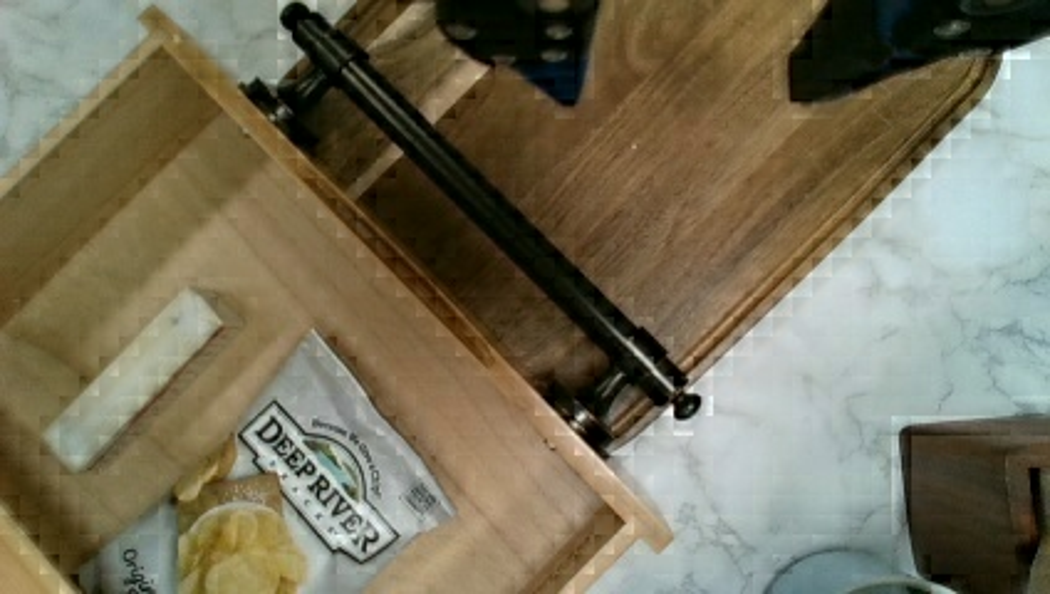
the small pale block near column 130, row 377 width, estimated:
3 centimeters.
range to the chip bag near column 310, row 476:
41 centimeters.
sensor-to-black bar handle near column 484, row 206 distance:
40 centimeters.
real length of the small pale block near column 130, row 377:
11 centimeters.
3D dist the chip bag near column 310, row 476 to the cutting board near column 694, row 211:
27 centimeters.
